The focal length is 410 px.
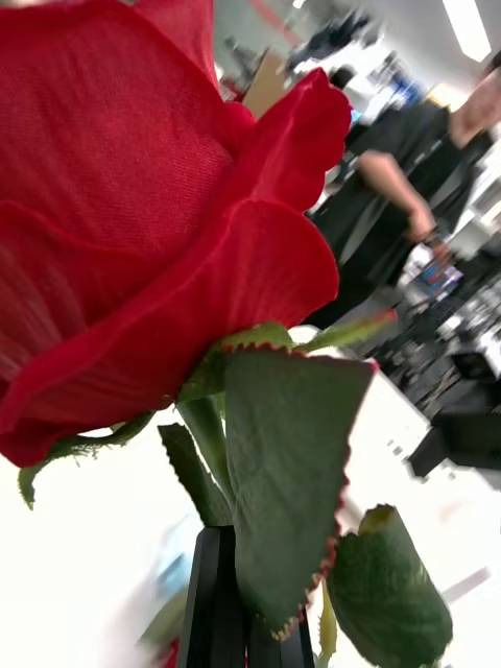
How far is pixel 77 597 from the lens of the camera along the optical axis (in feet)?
1.220

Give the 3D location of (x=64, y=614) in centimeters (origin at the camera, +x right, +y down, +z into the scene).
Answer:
(-16.2, 24.7, 35.7)

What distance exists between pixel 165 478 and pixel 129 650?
0.610ft

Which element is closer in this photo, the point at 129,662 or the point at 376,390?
the point at 129,662

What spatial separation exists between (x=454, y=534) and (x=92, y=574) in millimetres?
660

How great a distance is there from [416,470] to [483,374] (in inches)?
4.55

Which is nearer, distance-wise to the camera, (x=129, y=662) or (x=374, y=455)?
(x=129, y=662)

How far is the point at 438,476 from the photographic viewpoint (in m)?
0.841

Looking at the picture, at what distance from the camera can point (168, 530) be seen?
0.472 meters

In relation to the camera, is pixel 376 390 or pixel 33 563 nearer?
pixel 33 563

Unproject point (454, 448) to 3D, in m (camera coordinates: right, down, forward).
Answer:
(0.207, 0.115, 0.409)

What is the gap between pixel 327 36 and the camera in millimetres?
1936

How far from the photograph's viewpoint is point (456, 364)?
0.410 m

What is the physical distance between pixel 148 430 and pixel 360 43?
2076mm

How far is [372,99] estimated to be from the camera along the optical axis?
82.21 inches

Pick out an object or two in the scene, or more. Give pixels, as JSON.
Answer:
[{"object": "bloom", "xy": [137, 208]}]

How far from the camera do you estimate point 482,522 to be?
2.391 feet

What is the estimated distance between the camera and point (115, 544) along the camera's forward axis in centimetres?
42.6
